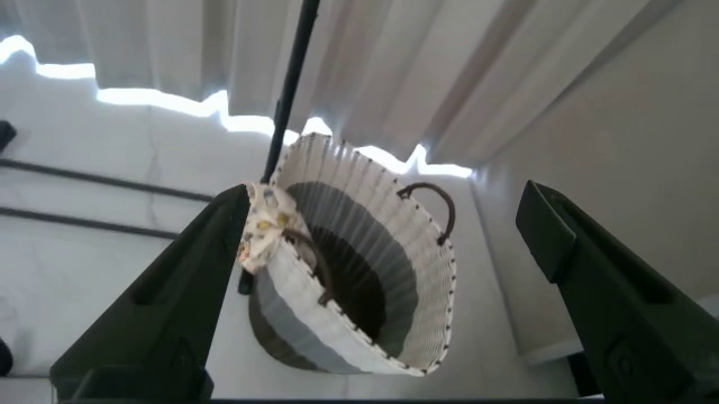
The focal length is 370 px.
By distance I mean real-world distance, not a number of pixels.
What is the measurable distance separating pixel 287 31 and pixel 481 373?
1.21m

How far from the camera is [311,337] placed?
0.70 meters

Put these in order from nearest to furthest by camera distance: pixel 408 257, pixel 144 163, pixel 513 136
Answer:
pixel 408 257, pixel 144 163, pixel 513 136

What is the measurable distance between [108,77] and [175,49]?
10.07 inches

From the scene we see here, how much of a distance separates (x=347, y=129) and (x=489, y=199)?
648mm

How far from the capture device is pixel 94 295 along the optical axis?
86.9 cm

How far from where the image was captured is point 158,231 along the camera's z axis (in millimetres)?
1002

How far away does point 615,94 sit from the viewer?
1.12 metres

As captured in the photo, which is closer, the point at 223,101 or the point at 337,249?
the point at 337,249

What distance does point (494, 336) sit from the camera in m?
1.22

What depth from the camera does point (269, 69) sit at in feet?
3.84

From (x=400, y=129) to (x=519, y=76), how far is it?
44.1 centimetres

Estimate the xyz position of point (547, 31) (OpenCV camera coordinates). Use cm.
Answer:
(58.3, -51.4, 109.7)

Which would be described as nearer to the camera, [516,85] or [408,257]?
[408,257]

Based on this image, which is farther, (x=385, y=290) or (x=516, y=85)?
(x=516, y=85)

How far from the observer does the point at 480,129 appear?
1.41 metres

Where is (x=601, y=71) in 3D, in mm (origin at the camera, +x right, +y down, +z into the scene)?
(803, -422, 1174)

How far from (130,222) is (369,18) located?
882 mm

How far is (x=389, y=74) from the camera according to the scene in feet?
3.86

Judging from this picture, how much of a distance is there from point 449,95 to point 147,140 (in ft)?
3.33

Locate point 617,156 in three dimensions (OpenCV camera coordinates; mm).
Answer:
(778, -130, 1069)

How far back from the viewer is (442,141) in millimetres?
1442

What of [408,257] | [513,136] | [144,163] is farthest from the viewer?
[513,136]
